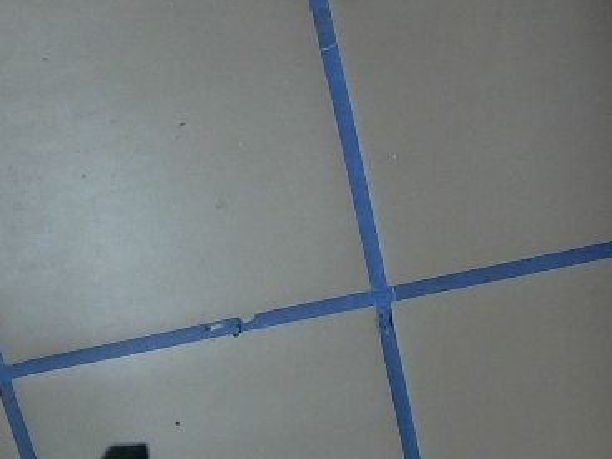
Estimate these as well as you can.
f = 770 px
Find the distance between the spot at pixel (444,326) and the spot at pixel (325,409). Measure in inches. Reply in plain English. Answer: The distance from the spot at pixel (444,326) to the spot at pixel (325,409) is 3.7 in.
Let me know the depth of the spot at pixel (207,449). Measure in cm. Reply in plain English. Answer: From the viewpoint of this photo, the spot at pixel (207,449) is 51.7 cm away.
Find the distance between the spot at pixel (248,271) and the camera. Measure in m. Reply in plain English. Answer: The camera sees the spot at pixel (248,271) at a depth of 0.480 m.
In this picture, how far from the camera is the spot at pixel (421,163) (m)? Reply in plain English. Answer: Seen from the camera, the spot at pixel (421,163) lies at a depth of 0.457 m.
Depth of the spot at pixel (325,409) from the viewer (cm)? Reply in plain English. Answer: The spot at pixel (325,409) sits 50.6 cm from the camera.
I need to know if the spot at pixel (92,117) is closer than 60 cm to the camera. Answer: Yep
